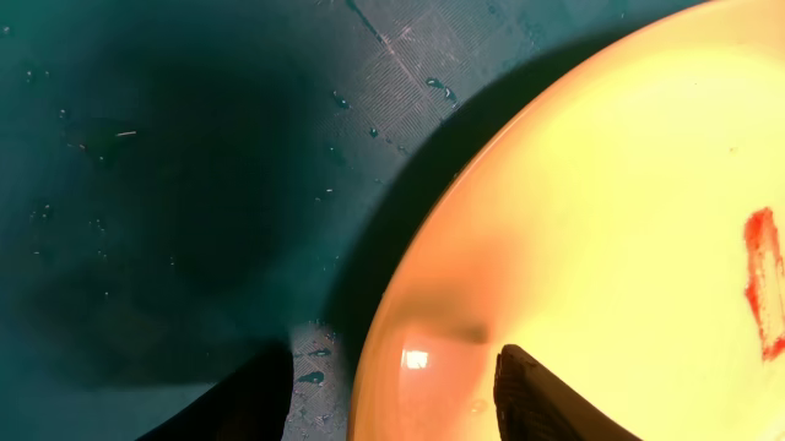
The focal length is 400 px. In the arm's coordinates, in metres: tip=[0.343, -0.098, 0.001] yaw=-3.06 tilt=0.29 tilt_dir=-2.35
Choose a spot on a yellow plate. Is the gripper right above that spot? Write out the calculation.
Yellow plate: at (577, 261)
Where the gripper would land: (388, 357)
Error right in the picture ~ 0.050 m
Error up in the picture ~ 0.021 m
Picture right, in the arm's axes = (cos(yaw), sin(yaw)) = (cos(-3.06), sin(-3.06)) = (-0.997, -0.082)
Picture up, in the arm's axes = (-sin(yaw), cos(yaw)) = (0.082, -0.997)
Move = error right * picture right + error up * picture up = 0.050 * (-0.997, -0.082) + 0.021 * (0.082, -0.997) = (-0.048, -0.025) m
Target = tip + move = (0.343, -0.098) + (-0.048, -0.025) = (0.295, -0.123) m
Length of the move = sqrt((-0.048)**2 + (-0.025)**2) = 0.054 m
Lined up (within 0.02 m)? 0.054 >= 0.02, so no
